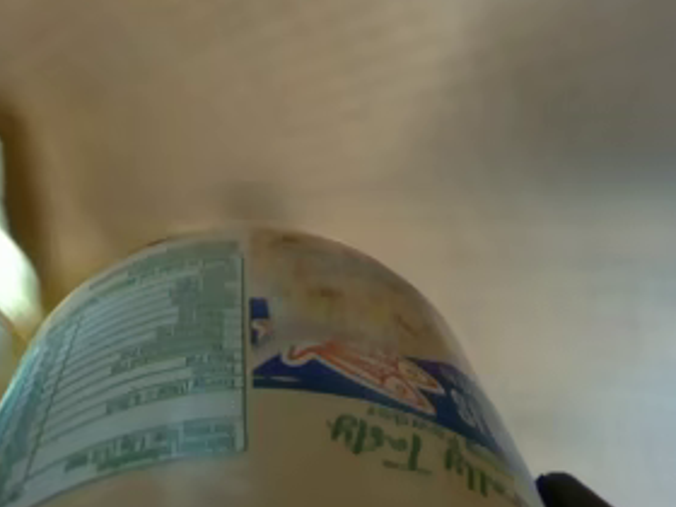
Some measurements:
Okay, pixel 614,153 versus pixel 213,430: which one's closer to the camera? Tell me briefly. Pixel 213,430.
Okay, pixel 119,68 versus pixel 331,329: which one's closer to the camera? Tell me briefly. Pixel 331,329.
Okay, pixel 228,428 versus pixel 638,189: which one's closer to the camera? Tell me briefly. Pixel 228,428.
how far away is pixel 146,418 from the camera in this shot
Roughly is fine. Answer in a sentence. Pixel 146,418 sits about 3 in away.
